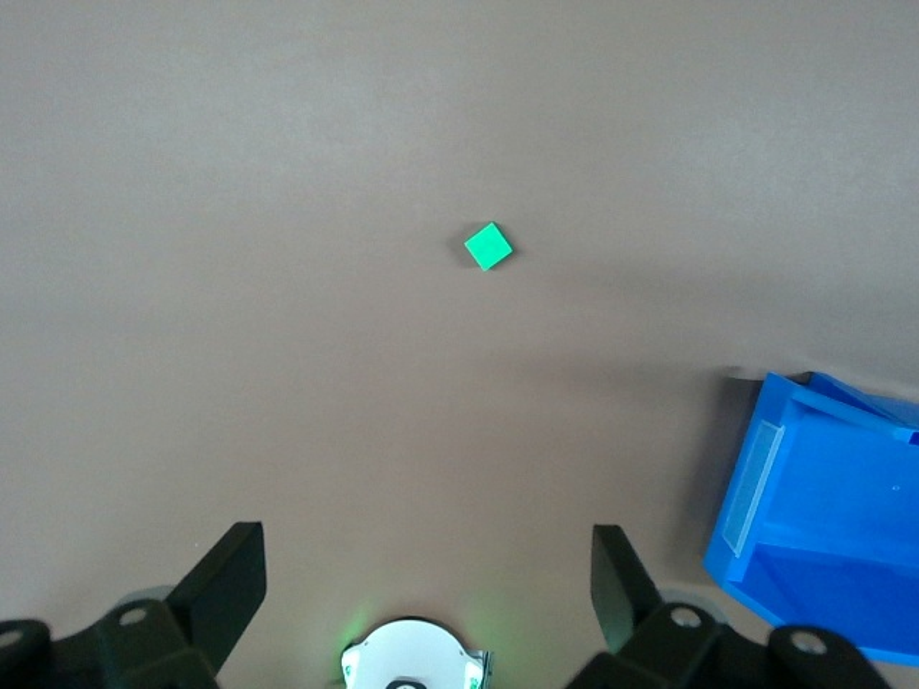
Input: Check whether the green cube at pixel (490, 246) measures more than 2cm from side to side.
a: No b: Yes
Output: b
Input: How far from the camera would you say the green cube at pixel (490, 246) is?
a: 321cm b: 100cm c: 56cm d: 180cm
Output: c
